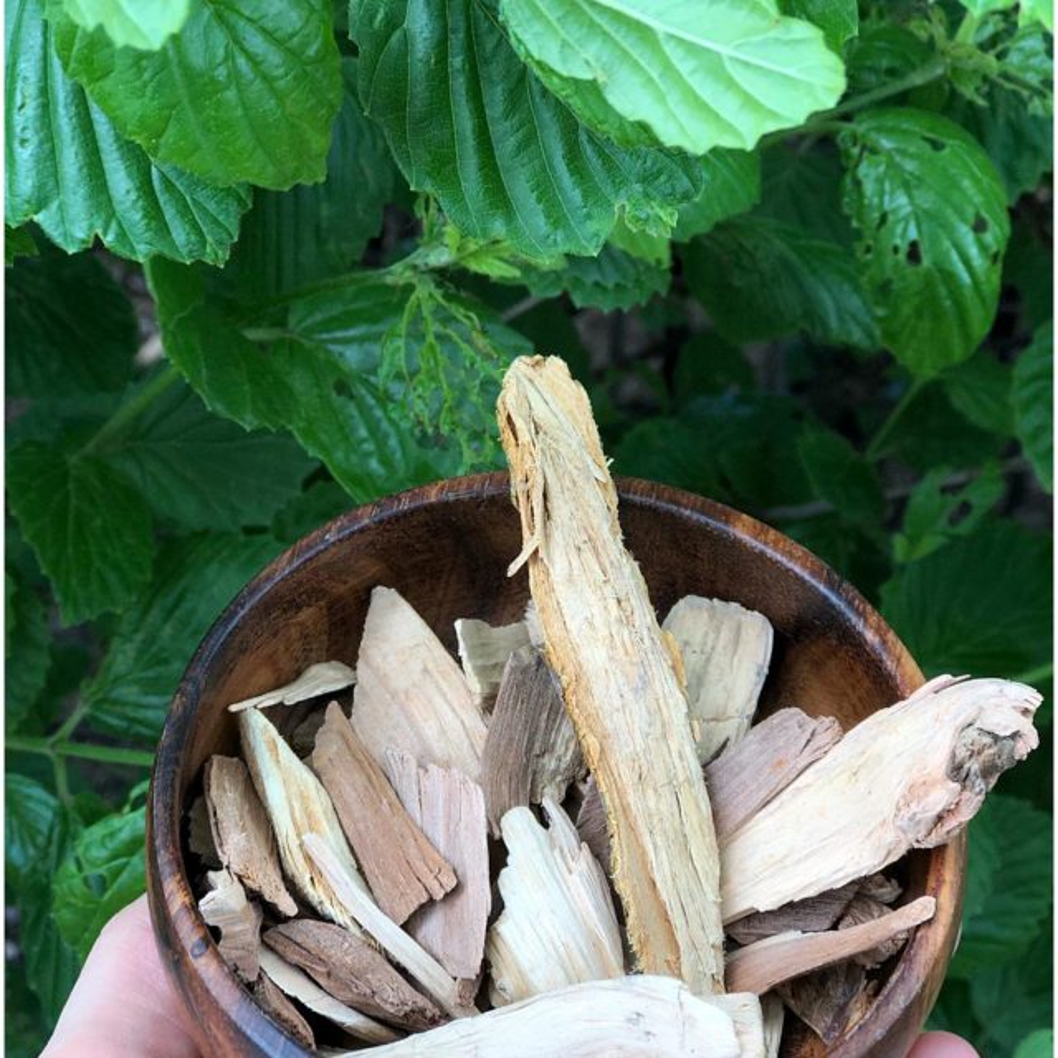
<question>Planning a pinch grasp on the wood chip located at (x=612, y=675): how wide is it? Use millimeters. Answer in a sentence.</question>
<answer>The width of the wood chip located at (x=612, y=675) is 18 mm.</answer>
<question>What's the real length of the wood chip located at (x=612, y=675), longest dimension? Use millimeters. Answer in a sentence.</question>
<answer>The real-world length of the wood chip located at (x=612, y=675) comes to approximately 113 mm.</answer>
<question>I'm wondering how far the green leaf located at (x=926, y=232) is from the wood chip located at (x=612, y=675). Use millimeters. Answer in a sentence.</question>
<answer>Measured point to point, the wood chip located at (x=612, y=675) and the green leaf located at (x=926, y=232) are 135 mm apart.</answer>
